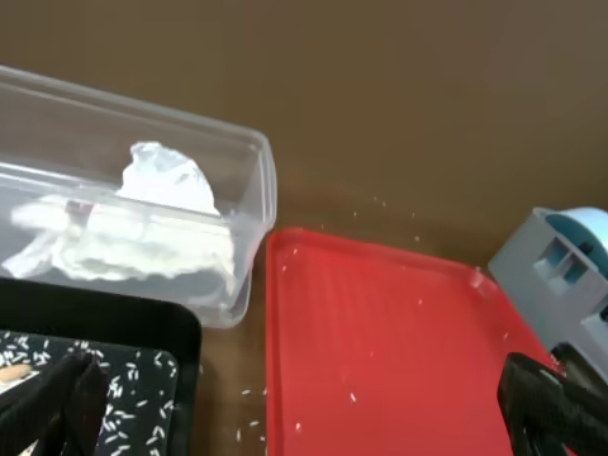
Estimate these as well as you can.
The distance between the camera and the grey rack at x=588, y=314 comes out to 16.4in.
The side of the gripper that the grey rack is on is the right.
